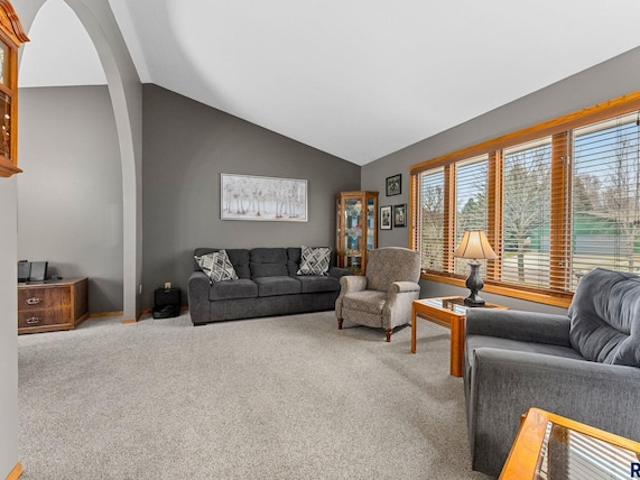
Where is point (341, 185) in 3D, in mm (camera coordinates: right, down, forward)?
(377, -962, 5561)

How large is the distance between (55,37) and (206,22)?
5.15 feet

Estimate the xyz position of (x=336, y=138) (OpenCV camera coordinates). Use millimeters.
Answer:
(258, -1554, 4815)

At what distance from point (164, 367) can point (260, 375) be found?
0.84 meters

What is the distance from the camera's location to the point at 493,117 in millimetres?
3157

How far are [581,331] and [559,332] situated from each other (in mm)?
141

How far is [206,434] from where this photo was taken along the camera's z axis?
1.73 metres

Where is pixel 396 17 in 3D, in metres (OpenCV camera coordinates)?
(0.56, -1.63, 2.31)

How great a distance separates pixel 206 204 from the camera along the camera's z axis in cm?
474

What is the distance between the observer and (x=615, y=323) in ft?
5.29

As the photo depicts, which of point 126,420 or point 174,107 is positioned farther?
point 174,107

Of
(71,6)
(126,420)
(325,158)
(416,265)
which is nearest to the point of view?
(126,420)

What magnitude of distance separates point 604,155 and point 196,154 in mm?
4649

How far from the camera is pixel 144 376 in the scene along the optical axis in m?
2.44

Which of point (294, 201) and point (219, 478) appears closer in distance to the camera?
point (219, 478)

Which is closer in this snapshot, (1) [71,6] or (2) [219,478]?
(2) [219,478]

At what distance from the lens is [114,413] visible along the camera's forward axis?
1935mm

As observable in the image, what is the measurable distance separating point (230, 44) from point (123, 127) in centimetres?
163

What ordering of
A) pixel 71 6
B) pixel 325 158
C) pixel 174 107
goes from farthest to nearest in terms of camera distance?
pixel 325 158 → pixel 174 107 → pixel 71 6

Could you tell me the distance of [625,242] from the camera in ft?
7.16

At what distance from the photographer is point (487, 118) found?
3.23m

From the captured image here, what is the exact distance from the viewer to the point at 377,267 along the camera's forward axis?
393 cm

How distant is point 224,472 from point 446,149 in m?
3.72
